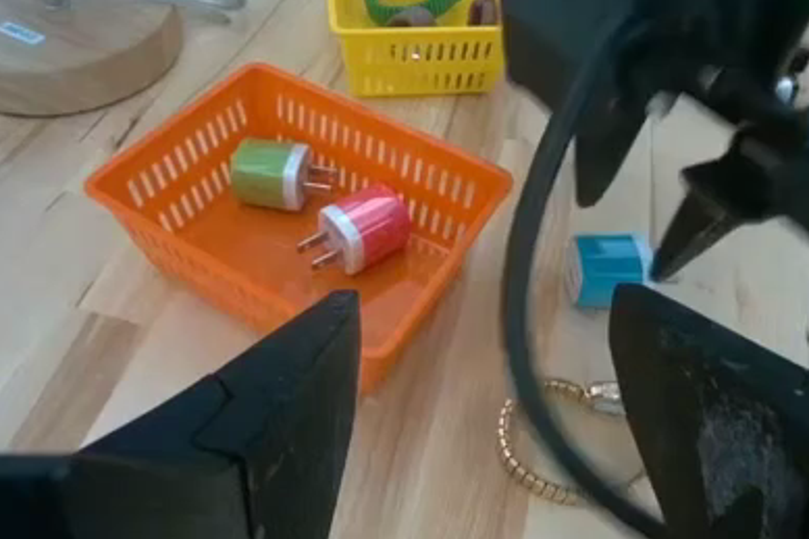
- If I widen the canvas only on the side where the red charger at (360, 234) lies relative to the gripper, do I extend the left or right edge?
= left
- Annotating this image, I draw a line starting at the gripper and ending at the red charger at (360, 234). Does it head left or right?
= left
